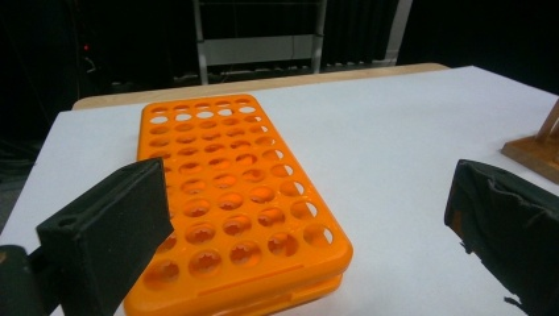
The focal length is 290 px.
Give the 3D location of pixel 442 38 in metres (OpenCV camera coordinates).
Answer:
(0.754, -0.549, 1.304)

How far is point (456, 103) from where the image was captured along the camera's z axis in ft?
1.551

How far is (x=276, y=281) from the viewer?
0.154 m

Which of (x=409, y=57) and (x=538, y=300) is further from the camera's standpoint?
(x=409, y=57)

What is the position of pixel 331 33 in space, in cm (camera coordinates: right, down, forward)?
(43.0, -100.8, 230.4)

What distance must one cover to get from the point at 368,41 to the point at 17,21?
7.525 ft

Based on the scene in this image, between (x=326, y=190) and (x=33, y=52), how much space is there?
1351 millimetres

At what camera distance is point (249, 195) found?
0.202 metres

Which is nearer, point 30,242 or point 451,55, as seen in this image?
point 30,242

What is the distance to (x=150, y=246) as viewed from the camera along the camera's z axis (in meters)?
0.080

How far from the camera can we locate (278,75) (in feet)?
7.435

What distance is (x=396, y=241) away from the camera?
0.232 meters

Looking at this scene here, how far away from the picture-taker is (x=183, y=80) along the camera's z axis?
6.804ft

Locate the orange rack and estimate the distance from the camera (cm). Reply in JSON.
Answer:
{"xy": [231, 191], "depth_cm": 20.4}

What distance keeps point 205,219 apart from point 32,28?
1344mm

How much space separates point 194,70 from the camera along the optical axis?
80.54 inches

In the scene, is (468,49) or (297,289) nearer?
(297,289)

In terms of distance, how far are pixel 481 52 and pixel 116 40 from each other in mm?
1868
